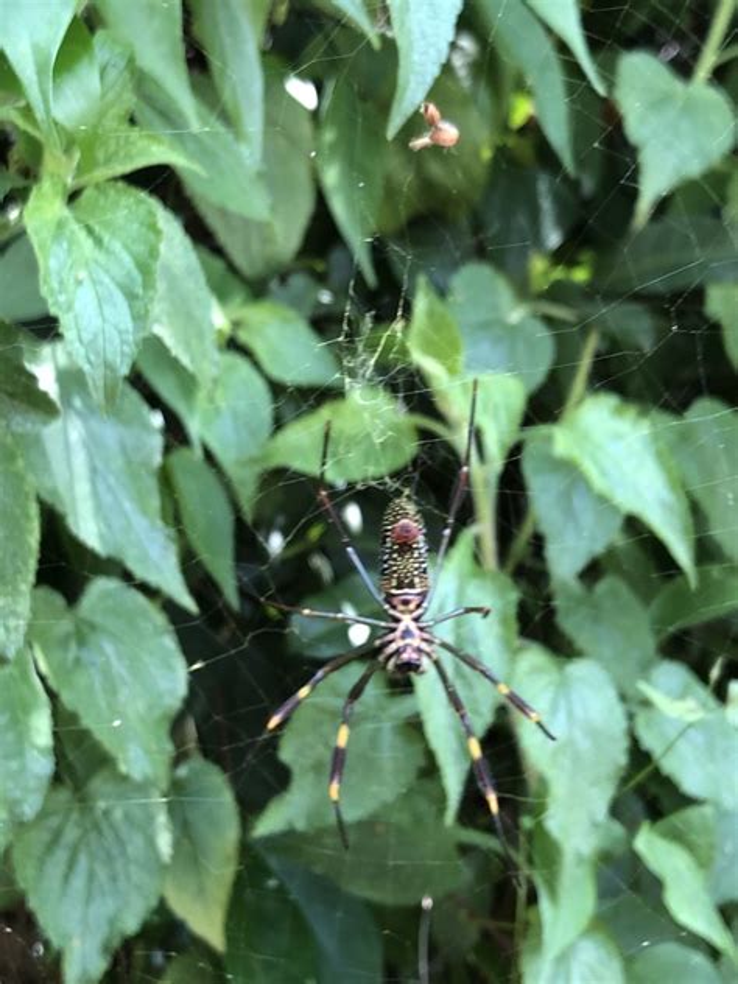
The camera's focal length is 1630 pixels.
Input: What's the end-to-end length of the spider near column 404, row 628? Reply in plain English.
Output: Approximately 109 mm.
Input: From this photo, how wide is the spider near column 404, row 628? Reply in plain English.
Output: Somewhere near 52 mm.
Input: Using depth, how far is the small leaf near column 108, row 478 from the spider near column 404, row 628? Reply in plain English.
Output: About 90 mm.
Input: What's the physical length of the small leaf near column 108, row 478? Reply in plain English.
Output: It measures roughly 59 mm.
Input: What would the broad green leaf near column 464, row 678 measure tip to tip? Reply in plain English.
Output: Estimated 63 mm.
